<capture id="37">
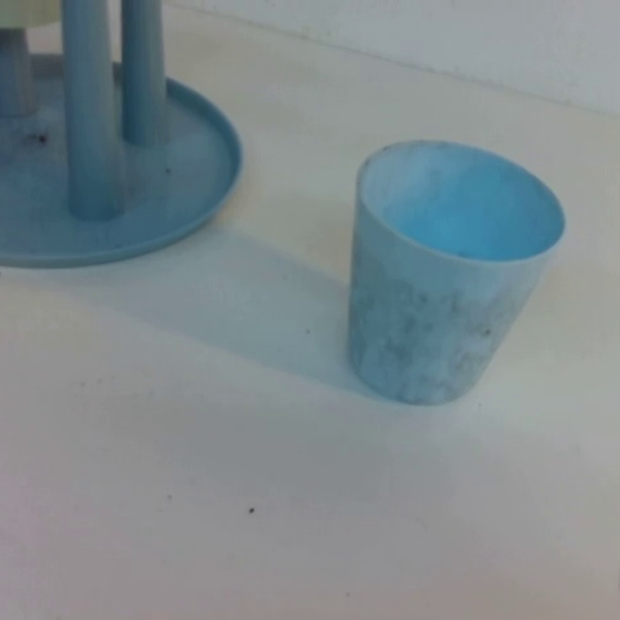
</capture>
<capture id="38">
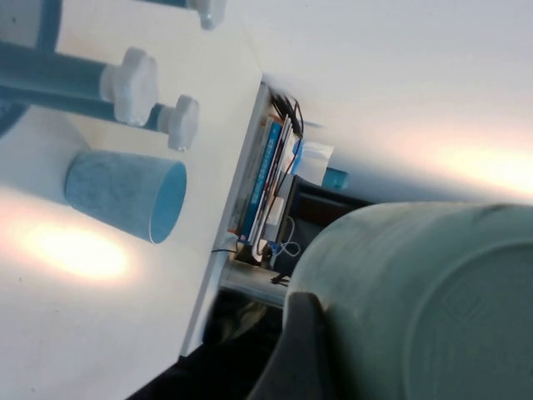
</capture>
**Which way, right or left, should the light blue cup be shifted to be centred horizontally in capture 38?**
Right.

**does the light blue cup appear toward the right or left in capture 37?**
Right.

